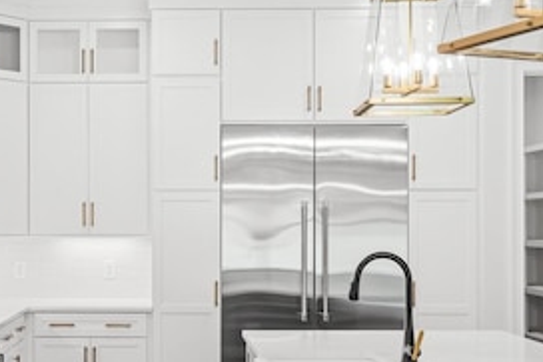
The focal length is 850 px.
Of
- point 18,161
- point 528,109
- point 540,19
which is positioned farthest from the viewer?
point 528,109

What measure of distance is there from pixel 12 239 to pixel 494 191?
10.6 ft

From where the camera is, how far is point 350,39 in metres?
5.54

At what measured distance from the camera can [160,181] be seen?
5327mm

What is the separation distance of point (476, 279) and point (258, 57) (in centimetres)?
196

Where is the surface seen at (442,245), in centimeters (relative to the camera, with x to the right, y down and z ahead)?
(105, 41, 553)

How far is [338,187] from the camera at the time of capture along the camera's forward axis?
540 centimetres

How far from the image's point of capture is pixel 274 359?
331 cm

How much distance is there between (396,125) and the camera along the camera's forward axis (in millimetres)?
5502

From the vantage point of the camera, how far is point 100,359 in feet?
17.2

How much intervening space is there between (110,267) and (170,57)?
5.19 feet

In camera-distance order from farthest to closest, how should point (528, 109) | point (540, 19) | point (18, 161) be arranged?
point (528, 109) → point (18, 161) → point (540, 19)

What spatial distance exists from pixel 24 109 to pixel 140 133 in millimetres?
788

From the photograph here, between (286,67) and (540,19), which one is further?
(286,67)

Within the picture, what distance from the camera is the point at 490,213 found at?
560 centimetres

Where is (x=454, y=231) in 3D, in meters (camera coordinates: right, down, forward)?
(1.13, 0.32, 5.55)

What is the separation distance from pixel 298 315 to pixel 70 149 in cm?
184

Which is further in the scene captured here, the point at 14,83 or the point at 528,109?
the point at 528,109

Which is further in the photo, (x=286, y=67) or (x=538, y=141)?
(x=538, y=141)

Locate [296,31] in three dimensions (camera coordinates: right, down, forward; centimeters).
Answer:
(14, -94, 549)

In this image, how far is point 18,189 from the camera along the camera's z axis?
5433 millimetres

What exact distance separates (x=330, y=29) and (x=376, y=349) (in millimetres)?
2561

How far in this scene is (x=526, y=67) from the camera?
5683 millimetres
